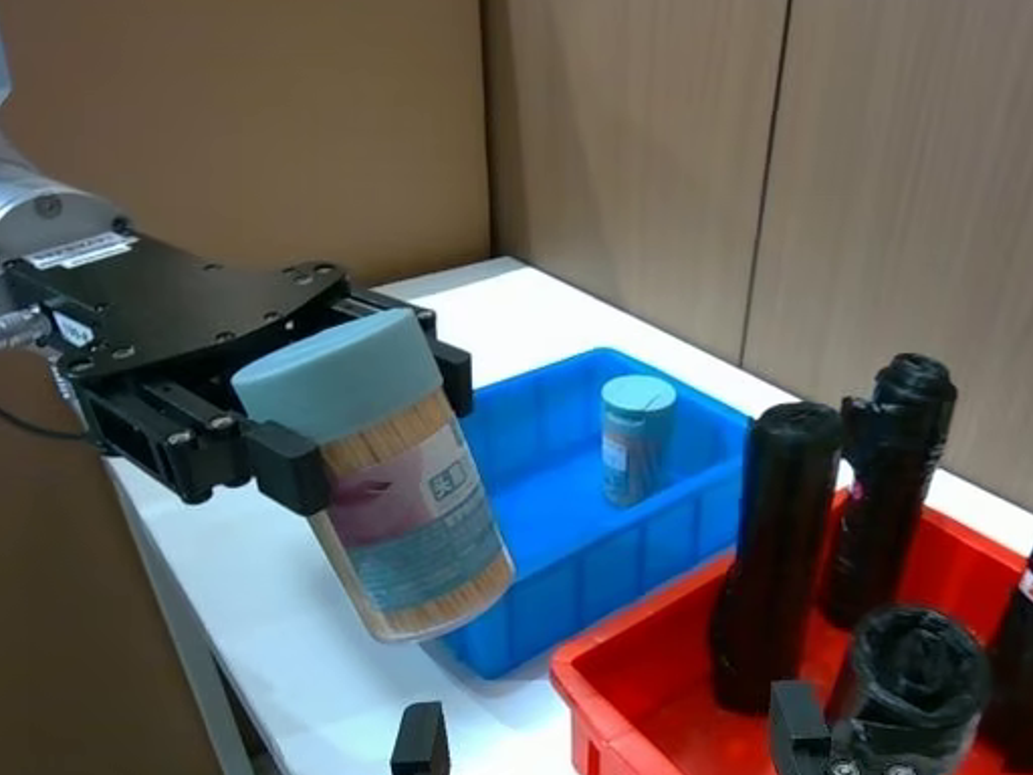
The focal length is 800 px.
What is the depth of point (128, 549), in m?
0.796
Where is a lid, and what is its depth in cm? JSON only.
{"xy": [348, 376], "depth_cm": 18.5}
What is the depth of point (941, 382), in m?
0.379
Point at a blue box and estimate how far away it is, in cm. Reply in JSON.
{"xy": [590, 556], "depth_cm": 42.2}
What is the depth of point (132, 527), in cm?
78.3
